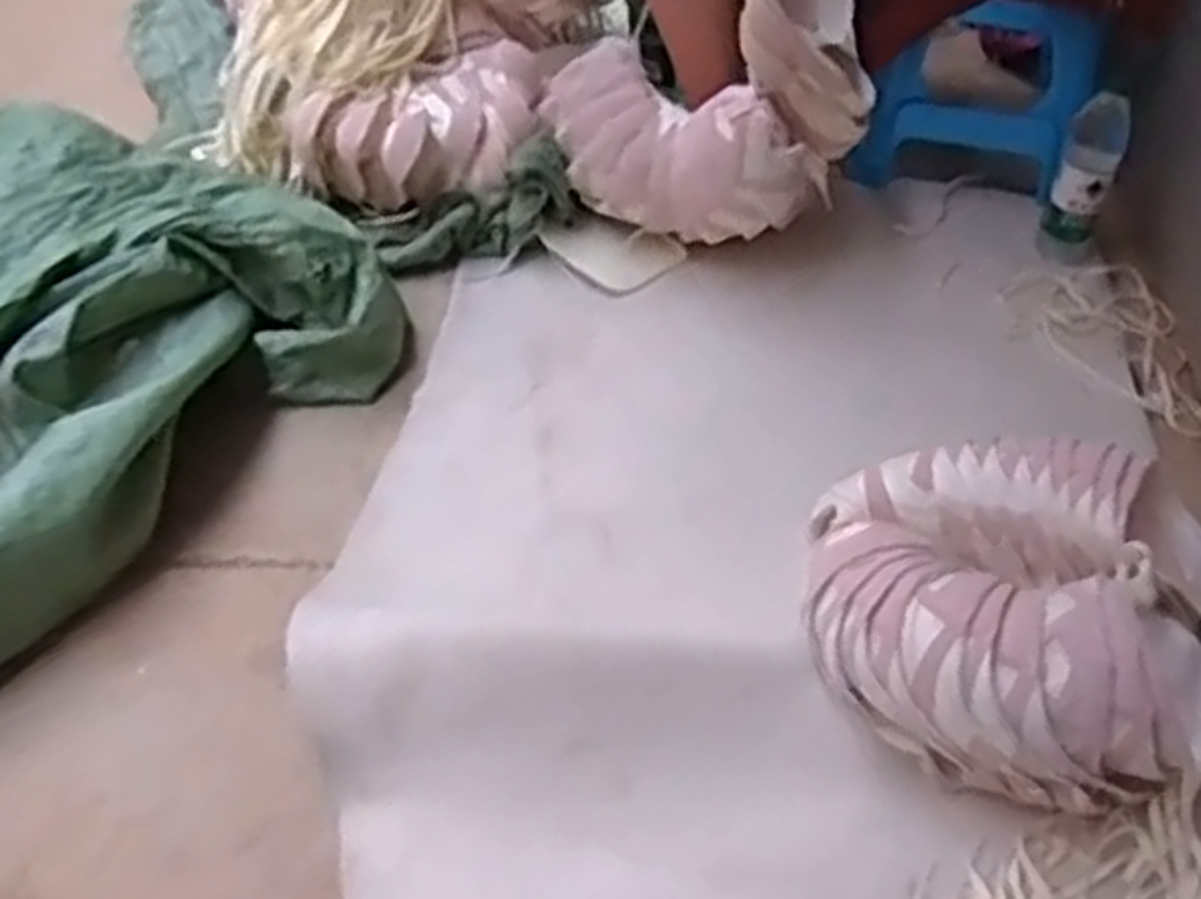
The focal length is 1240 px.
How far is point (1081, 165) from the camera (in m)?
1.387
